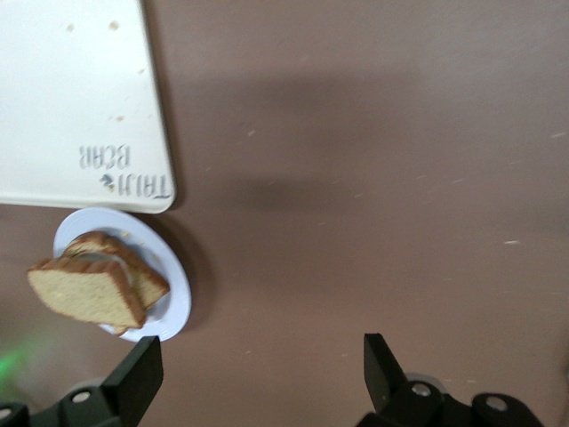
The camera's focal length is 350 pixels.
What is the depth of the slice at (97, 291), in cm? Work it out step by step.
Real size ≈ 14.6 cm
Opposite edges: (29, 281), (137, 297)
Size in pixels = sqrt((137 - 29)^2 + (297 - 281)^2) = 109 px
Distance from the camera = focal length * real size / size in pixels = 350 * 14.6 / 109 = 46.9 cm
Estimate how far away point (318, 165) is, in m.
0.372
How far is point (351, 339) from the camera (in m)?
0.449
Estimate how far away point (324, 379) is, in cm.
49.1
